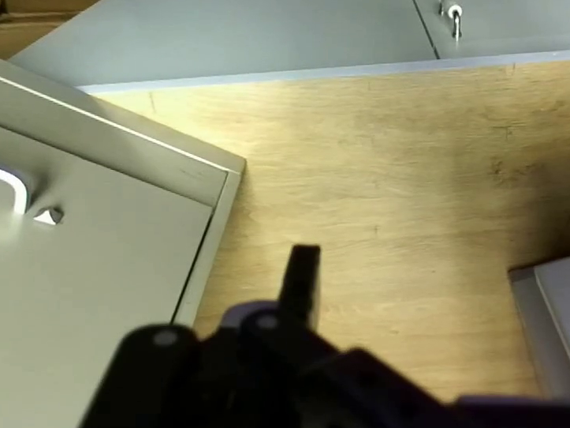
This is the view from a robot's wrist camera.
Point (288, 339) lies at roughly 11.0 centimetres from the camera.
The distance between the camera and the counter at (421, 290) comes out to 73.8 centimetres.
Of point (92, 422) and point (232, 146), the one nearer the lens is point (92, 422).
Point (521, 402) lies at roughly 9.4 centimetres from the camera.
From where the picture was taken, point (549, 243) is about 68.3 centimetres away.
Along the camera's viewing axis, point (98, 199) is 50.8 centimetres out.
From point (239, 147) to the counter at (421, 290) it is 29.7 centimetres.
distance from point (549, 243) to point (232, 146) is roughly 40.1 centimetres
